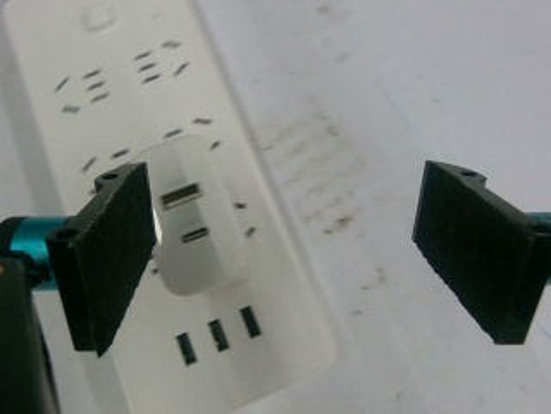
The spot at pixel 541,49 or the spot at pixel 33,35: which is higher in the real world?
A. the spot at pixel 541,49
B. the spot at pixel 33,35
B
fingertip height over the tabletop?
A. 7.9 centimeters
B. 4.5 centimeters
A
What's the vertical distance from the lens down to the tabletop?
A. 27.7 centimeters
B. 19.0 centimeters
B
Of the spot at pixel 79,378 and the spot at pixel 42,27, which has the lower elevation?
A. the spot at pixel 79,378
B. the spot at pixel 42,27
A
